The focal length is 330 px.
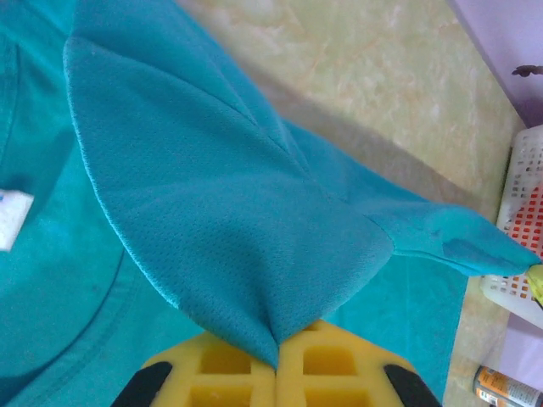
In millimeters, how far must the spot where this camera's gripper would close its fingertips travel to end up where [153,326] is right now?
134

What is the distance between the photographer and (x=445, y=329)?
0.462 metres

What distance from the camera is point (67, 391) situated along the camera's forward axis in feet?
0.571

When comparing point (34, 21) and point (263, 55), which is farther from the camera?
point (263, 55)

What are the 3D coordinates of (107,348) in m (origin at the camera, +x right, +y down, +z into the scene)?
(-0.092, 0.081, 0.184)

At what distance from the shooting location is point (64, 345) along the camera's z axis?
171 millimetres

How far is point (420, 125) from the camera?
14.30 inches

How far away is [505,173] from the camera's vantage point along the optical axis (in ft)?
1.787

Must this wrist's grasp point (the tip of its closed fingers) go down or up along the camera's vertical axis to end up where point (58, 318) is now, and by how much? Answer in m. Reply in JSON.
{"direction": "down", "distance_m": 0.029}

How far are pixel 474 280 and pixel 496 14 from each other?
37.2 centimetres

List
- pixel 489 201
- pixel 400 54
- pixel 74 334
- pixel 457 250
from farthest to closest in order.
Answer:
pixel 489 201
pixel 457 250
pixel 400 54
pixel 74 334

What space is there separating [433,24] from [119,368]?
16.74 inches

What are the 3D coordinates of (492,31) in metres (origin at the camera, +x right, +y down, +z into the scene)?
(0.293, -0.227, 0.437)

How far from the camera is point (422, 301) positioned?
0.408 meters

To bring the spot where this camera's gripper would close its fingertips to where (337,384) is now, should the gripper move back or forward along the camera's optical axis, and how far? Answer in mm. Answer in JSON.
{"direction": "back", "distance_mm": 37}

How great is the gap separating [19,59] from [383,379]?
0.186 meters

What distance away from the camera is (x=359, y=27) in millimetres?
285

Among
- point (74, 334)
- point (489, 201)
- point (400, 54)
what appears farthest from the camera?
point (489, 201)

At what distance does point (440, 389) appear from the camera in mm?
475

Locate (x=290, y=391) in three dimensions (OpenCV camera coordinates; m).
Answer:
(0.003, 0.032, 0.056)

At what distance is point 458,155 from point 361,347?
434mm

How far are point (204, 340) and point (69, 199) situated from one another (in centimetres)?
13.0

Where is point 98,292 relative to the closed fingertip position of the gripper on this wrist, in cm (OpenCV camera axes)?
(-9.4, 1.9, 8.4)

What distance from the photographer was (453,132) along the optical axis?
16.31 inches

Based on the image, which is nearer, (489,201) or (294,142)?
(294,142)

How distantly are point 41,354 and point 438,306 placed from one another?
437mm

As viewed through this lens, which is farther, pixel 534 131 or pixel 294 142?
pixel 534 131
